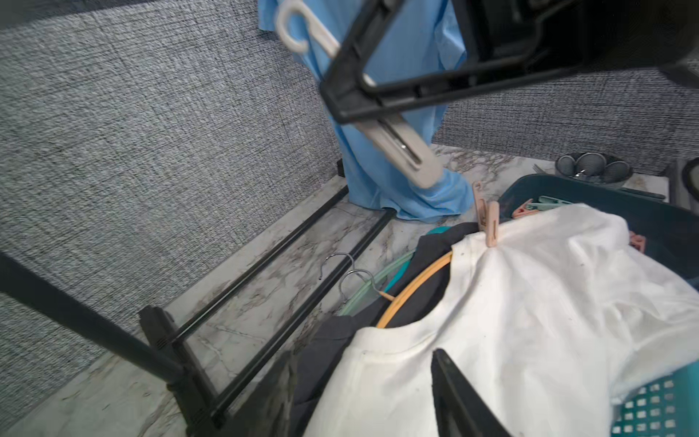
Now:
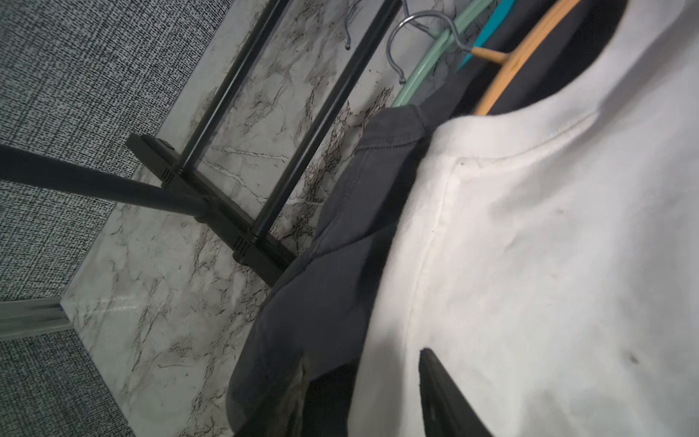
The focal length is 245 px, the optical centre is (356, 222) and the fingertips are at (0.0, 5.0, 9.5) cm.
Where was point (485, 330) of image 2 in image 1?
out of view
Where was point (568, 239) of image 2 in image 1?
[421, 408]
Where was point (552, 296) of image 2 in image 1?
out of view
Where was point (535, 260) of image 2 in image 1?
[405, 423]
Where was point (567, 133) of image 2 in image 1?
[423, 343]
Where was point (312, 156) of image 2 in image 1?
[284, 341]
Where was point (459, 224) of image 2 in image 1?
[362, 393]
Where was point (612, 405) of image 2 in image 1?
out of view
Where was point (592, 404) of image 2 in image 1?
out of view
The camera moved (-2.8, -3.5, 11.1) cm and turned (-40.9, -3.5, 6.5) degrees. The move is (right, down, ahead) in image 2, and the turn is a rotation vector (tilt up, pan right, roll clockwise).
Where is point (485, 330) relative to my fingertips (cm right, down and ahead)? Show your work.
Match in image 1: out of view, so can't triangulate
Depth ≈ 11.4 cm
Right of the camera ≈ 6.0 cm
Down from the camera ≈ 4.7 cm
Offset = (right, down, depth) - fingertips = (6.0, 4.7, 11.4) - (0.0, 5.0, 9.5) = (6.0, -0.3, 1.9) cm
Between the fingers? no
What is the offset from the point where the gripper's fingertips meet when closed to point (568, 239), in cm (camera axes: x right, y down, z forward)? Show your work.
Match in image 1: (421, 408)
Lens distortion: small
Without the rotation = (421, 408) rotated by (40.9, 3.5, -6.5) degrees = (431, 200)
Shift in x = 431 - 568 = -137 px
Pixels from centre = 431 - 356 = 75 px
Depth = (focal length · move right - pixels from centre · move ahead) / shift = (245 · (-2.8) - 75 · 11.1) / (-137) = (-686 - 832.5) / (-137) = -1518.5 / (-137) = 11.1 cm
Right of the camera = (x - centre x) · depth / focal length = (568 - 356) · 11.1 / 245 = 9.6 cm
Down from the camera = (y - centre y) · depth / focal length = (239 - 222) · 11.1 / 245 = 0.8 cm
Offset = (right, down, depth) - fingertips = (9.6, 0.8, 11.1) - (0.0, 5.0, 9.5) = (9.6, -4.2, 1.6) cm
Between the fingers? no
